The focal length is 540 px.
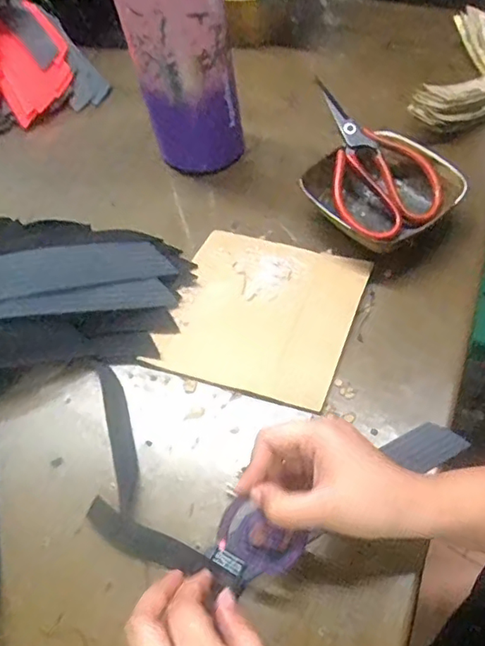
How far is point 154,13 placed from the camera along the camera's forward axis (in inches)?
19.26

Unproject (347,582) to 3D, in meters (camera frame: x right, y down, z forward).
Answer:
(0.070, 0.172, 0.331)

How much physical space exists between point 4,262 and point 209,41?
259mm

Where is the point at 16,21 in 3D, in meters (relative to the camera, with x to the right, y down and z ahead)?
(-0.248, -0.337, 0.703)

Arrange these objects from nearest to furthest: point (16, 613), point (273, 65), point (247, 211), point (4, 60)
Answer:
1. point (16, 613)
2. point (247, 211)
3. point (4, 60)
4. point (273, 65)

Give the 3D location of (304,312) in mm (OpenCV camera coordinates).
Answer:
(57, -6, 465)

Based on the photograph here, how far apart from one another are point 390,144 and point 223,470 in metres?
0.354

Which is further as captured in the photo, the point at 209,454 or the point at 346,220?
the point at 346,220

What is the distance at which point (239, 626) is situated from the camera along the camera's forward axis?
0.996 feet

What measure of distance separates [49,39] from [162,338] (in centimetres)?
45.1

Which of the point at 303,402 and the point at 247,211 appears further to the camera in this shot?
the point at 247,211

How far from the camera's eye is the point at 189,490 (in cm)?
38.1

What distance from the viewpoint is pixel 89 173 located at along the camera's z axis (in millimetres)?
633

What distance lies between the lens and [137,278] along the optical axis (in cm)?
48.5

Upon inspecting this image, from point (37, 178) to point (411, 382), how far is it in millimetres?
461

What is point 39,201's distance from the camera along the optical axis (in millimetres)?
616

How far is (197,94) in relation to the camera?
540 mm

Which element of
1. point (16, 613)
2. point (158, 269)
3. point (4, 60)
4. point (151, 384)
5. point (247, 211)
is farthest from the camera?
point (4, 60)

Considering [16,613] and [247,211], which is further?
[247,211]

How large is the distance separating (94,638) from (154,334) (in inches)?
8.95

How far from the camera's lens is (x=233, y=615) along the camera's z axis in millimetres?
311

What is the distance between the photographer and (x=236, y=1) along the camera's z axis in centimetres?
72.2

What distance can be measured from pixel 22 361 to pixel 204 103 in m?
0.289
